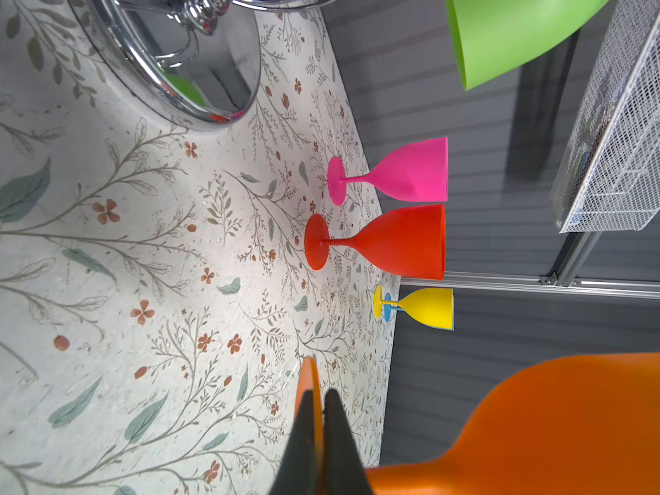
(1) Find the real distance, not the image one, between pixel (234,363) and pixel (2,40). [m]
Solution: ~0.236 m
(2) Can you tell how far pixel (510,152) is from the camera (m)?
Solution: ~0.567 m
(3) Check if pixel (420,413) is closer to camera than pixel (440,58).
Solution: no
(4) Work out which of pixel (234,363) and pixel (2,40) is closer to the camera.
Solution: pixel (2,40)
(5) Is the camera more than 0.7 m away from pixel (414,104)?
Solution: no
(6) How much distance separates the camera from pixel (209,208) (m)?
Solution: ~0.225 m
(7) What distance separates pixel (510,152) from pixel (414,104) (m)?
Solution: ~0.215 m
